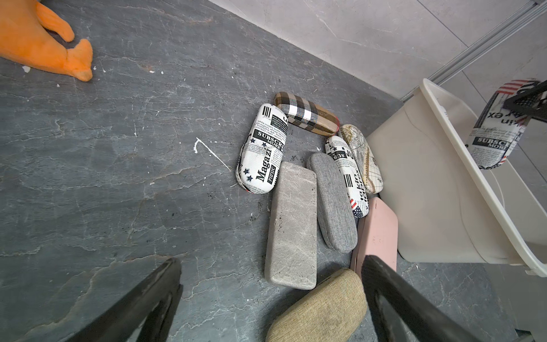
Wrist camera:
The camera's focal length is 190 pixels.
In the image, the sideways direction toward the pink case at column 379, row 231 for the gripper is right.
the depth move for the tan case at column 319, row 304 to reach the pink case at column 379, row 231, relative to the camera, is farther
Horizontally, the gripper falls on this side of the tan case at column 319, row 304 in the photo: left
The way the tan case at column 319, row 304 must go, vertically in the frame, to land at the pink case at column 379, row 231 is up.
